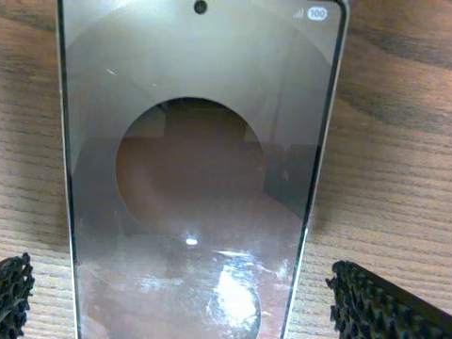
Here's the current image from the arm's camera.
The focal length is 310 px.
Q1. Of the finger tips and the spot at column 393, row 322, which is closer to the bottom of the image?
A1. The spot at column 393, row 322 is closer to the bottom edge than the finger tips.

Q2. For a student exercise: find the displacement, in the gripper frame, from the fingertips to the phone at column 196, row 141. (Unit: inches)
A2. It needs 0.1 inches right, 1.6 inches up and 0.6 inches forward.

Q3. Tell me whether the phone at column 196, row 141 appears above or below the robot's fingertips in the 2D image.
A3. In the 2D image, the phone at column 196, row 141 is above the robot's fingertips.

